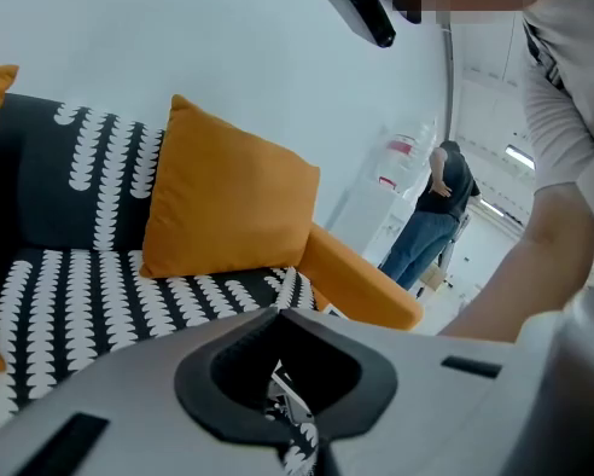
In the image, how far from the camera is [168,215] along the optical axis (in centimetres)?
34.0

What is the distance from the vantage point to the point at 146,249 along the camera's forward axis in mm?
350

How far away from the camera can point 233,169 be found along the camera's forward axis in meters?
0.380

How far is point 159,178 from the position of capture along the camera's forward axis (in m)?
0.310

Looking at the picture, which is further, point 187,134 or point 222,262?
point 222,262

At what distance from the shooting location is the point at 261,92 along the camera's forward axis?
50.5 centimetres

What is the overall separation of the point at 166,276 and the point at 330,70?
104.1 cm

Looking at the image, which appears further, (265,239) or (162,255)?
(265,239)

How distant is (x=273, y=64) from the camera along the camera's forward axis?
1.544 feet

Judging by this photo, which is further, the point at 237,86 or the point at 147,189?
the point at 237,86

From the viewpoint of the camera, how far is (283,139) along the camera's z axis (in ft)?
2.233

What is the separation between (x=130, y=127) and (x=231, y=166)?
0.266 metres

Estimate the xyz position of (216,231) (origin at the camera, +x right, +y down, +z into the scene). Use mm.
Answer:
(-196, -15, 419)

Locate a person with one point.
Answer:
(431, 224)

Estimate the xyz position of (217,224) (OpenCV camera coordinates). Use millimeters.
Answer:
(-190, -32, 412)

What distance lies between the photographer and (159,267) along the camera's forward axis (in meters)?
0.369

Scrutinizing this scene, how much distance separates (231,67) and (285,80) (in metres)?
0.230

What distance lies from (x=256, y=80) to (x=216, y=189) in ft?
1.391
